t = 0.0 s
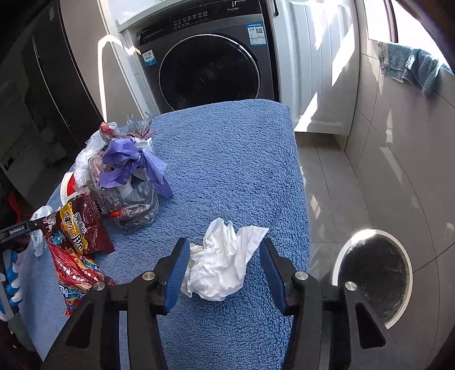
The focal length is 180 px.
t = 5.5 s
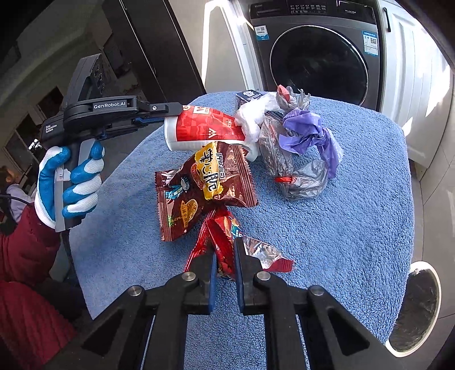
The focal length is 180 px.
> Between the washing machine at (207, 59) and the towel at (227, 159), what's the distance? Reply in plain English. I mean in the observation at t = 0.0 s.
Approximately 646 mm.
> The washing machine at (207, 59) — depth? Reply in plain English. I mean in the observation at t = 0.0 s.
Its depth is about 570 mm.
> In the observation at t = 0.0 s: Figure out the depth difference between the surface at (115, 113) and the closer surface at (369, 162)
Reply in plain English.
It's 221 mm deeper.
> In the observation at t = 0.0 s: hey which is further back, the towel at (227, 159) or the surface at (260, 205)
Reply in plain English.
The towel at (227, 159) is farther.
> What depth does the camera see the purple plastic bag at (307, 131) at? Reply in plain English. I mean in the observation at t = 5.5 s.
The purple plastic bag at (307, 131) sits about 160 mm away.
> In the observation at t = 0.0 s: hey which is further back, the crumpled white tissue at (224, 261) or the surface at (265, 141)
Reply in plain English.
The surface at (265, 141), by depth.
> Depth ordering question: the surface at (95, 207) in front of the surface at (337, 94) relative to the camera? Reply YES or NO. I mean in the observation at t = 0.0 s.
YES
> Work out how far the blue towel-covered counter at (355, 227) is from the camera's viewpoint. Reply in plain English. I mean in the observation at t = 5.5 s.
Somewhere near 150 mm.
